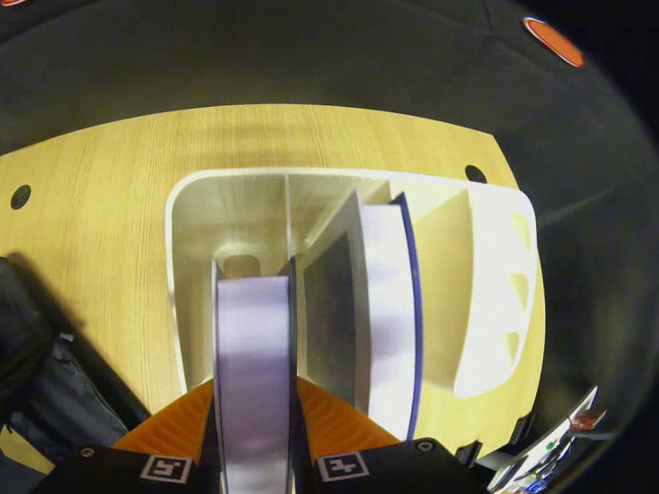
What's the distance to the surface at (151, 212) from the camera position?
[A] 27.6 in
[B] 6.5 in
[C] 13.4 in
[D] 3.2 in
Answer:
[C]
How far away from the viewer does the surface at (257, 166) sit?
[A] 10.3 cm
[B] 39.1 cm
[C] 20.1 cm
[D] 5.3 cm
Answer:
[B]
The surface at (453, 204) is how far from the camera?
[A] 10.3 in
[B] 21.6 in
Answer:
[A]
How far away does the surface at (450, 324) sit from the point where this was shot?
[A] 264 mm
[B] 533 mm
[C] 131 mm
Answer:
[A]
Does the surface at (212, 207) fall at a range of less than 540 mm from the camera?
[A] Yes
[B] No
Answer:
[A]
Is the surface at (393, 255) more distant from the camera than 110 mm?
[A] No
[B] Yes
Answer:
[B]
